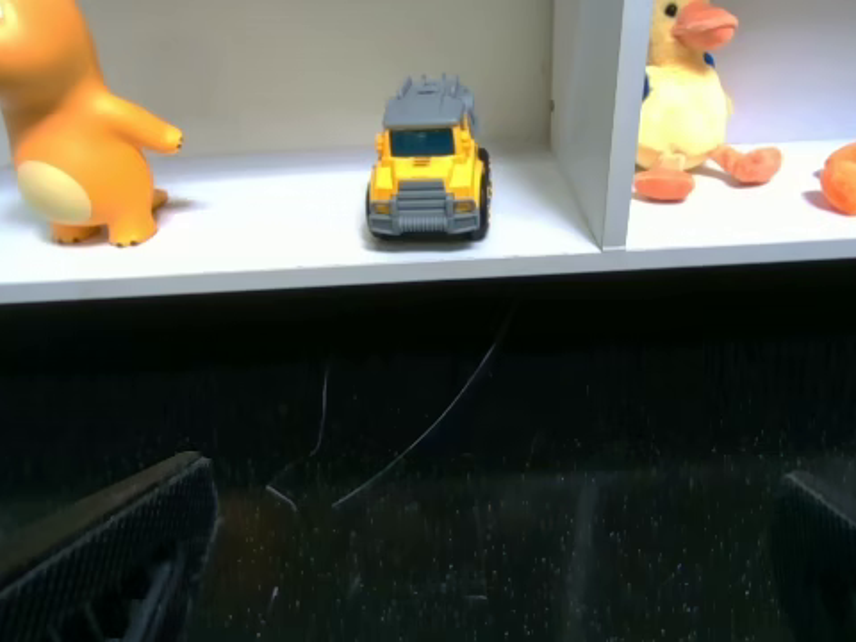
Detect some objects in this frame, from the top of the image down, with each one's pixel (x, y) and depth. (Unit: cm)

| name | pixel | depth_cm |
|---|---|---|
| yellow duck plush toy | [685, 113] | 33.6 |
| yellow toy truck | [430, 175] | 27.5 |

